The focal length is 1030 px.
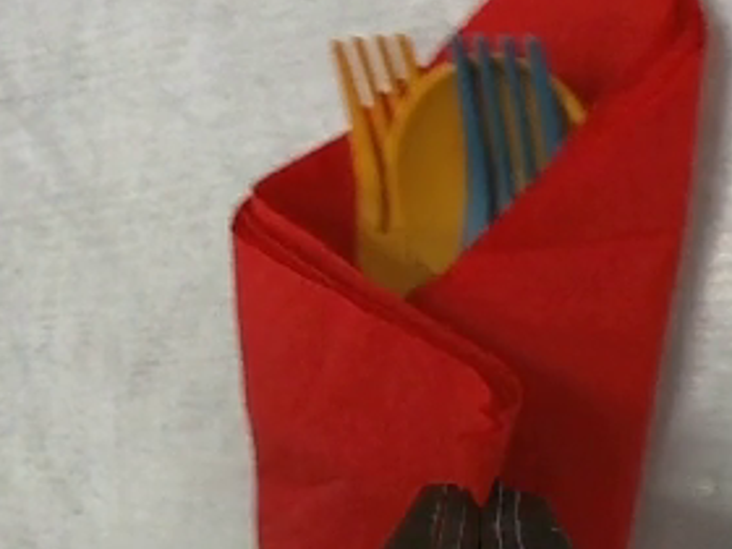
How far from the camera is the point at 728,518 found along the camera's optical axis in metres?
0.163

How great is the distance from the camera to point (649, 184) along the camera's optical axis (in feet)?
0.536

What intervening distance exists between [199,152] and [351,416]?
9.5cm

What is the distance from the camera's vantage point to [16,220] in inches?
11.25

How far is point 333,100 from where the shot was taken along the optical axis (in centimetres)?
22.0

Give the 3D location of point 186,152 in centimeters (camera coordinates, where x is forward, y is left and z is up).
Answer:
(24.6, 4.0, 2.7)

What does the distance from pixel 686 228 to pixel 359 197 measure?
62mm

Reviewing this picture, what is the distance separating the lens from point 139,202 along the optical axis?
25.6cm

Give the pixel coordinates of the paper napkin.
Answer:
(565, 265)

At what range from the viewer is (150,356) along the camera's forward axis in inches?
9.89

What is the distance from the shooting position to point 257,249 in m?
0.184

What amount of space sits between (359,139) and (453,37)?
27 millimetres

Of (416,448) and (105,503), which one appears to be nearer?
(416,448)

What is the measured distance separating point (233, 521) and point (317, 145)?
85mm

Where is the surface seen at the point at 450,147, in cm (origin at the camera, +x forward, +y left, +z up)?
(18.4, -1.5, 2.2)

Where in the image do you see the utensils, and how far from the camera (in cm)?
(450, 150), 18.4 cm

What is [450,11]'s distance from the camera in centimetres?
20.3

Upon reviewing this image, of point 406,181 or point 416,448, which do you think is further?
point 406,181

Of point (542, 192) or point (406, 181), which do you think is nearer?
point (542, 192)
